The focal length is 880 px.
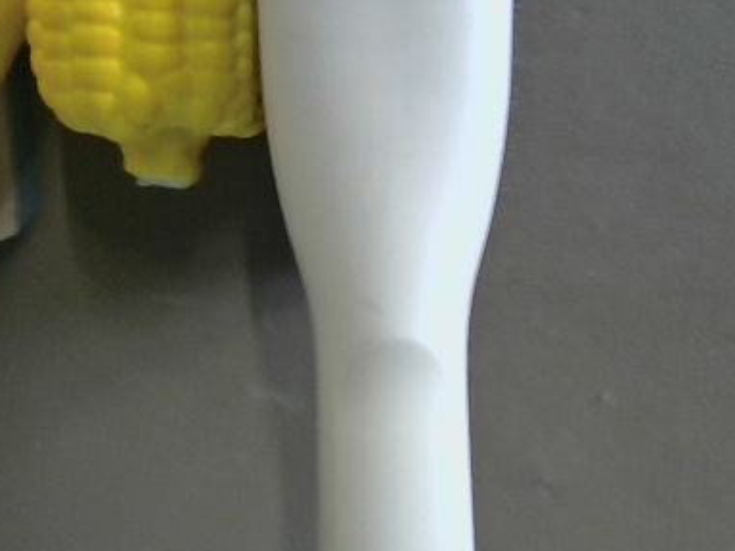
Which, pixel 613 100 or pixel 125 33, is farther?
pixel 613 100

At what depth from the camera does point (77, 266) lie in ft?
0.665

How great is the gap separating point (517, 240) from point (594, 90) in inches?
1.36

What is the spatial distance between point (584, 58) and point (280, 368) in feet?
0.308

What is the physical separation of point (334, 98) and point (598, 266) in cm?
8.6

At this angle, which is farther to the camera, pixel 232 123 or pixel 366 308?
pixel 232 123

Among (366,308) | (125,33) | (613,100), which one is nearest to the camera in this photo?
(366,308)

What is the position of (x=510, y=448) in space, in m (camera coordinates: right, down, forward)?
(0.031, 0.038, 0.199)

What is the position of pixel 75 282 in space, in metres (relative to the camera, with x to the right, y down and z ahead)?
(-0.068, 0.002, 0.203)

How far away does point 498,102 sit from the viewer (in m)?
0.135

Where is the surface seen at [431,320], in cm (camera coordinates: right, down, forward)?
(0.9, 0.6, 12.7)

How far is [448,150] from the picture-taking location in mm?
128

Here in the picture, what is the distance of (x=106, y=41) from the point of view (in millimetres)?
151

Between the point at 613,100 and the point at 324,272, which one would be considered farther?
the point at 613,100

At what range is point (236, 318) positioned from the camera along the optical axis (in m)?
0.201

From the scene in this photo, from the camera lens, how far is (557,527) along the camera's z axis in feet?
0.658

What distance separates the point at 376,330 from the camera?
0.125 meters

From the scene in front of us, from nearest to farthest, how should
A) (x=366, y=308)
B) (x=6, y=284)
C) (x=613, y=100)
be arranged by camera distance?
(x=366, y=308), (x=613, y=100), (x=6, y=284)

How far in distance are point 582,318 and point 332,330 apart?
0.269ft

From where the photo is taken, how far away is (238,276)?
0.653ft

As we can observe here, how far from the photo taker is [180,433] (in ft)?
0.678

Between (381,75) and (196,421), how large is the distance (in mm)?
110

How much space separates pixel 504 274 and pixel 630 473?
5.1 cm
